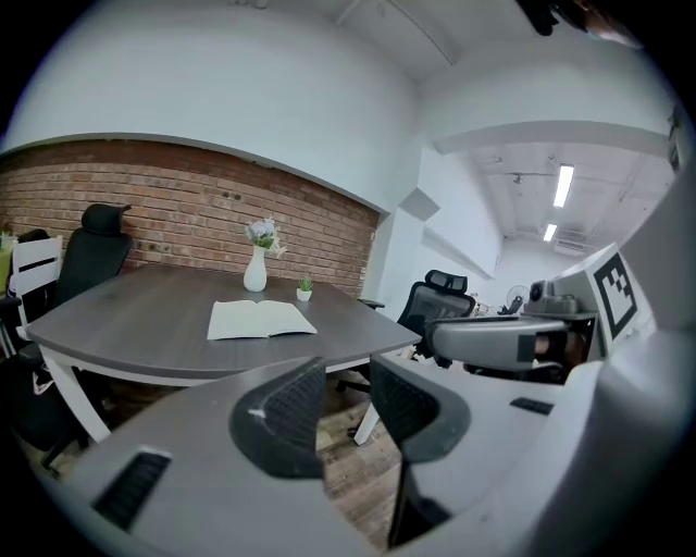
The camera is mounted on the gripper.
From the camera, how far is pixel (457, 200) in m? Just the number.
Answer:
2.00
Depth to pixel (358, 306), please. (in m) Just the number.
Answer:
0.86
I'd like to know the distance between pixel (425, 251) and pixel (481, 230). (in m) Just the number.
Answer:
2.07
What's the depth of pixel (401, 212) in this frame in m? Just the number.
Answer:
1.29
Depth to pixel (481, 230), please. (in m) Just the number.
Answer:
2.82
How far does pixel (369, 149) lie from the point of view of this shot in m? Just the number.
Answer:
1.04
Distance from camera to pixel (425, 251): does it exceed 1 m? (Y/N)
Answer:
Y
